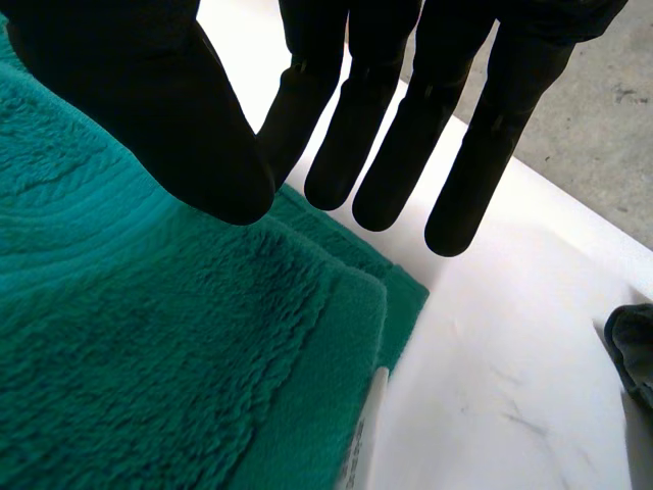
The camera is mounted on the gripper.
Relative to the camera, the towel near x=154, y=348 sits at a depth of 9.3 centimeters.
The distance from the camera to point x=20, y=118 is 11.9 centimeters.
Of point x=474, y=474 and point x=631, y=246, nearest the camera position is point x=474, y=474.
In this photo, of point x=289, y=356 and point x=640, y=206, the more distant one is point x=640, y=206.
